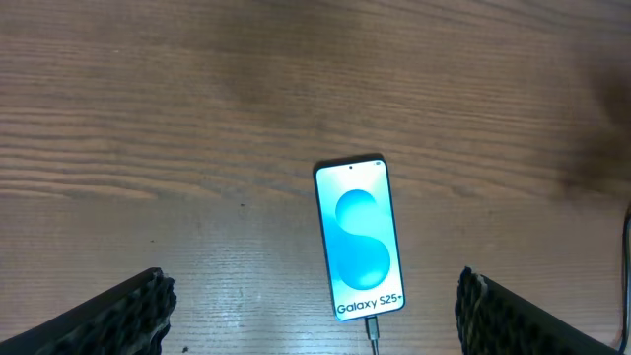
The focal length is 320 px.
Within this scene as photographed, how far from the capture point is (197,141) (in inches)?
12.01

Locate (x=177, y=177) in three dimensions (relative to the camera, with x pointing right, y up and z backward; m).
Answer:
(-0.133, 0.001, -0.303)

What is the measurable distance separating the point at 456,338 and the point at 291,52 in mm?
350

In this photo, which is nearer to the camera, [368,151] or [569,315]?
[368,151]

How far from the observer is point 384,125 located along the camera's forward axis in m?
0.33

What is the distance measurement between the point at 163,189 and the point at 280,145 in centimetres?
11.8

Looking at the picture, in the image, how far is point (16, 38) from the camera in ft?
0.92

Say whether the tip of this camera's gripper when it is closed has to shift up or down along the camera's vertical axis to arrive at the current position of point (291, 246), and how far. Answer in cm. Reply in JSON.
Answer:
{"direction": "down", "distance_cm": 3.4}

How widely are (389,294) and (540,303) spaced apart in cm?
18.7

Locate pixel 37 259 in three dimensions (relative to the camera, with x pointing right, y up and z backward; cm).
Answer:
(-25.2, -7.4, -28.5)

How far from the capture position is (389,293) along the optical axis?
32.5 cm

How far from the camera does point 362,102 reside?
33.0 cm

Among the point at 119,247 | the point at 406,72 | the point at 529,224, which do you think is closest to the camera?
the point at 119,247

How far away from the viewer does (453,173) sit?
345 mm

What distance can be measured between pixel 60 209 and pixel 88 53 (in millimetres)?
144

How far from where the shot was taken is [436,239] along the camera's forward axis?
343 mm

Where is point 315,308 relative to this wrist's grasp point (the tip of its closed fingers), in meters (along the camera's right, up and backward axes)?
(-0.002, -0.098, -0.228)

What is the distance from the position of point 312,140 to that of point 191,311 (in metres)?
0.20

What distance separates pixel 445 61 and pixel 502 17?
8.8cm

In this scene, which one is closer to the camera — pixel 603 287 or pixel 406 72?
pixel 406 72

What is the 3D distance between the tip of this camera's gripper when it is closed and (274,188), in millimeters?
226

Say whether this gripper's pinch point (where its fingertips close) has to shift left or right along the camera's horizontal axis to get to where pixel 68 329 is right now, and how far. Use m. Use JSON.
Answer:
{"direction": "left", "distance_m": 0.048}

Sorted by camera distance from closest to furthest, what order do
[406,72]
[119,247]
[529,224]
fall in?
[119,247], [406,72], [529,224]

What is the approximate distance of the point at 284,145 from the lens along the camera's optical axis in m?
0.32

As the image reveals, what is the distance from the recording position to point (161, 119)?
30.0 cm

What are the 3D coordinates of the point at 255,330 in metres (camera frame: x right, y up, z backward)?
(-0.061, -0.151, -0.314)

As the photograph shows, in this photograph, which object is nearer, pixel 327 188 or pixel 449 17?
pixel 327 188
